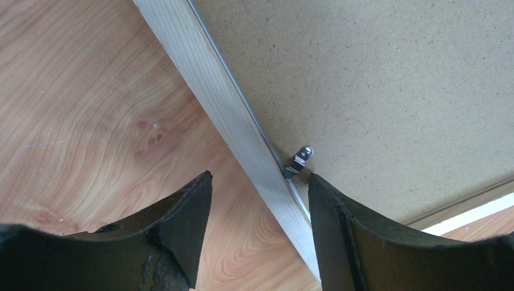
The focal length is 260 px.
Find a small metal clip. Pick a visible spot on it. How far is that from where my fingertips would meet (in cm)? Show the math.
Where the fingertips would meet: at (259, 178), depth: about 14.9 cm
Small metal clip: at (291, 170), depth: about 15.1 cm
Forward = object depth - fingertip depth = 15.1 - 14.9 = 0.2 cm
Right of the fingertips: about 1.9 cm
Down from the fingertips: about -0.5 cm
Straight-line distance = sqrt(forward^2 + right^2 + down^2) = sqrt(0.2^2 + 1.9^2 + (-0.5)^2) = 2.0 cm
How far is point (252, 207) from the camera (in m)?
0.178
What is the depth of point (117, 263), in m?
0.051
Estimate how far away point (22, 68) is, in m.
0.127
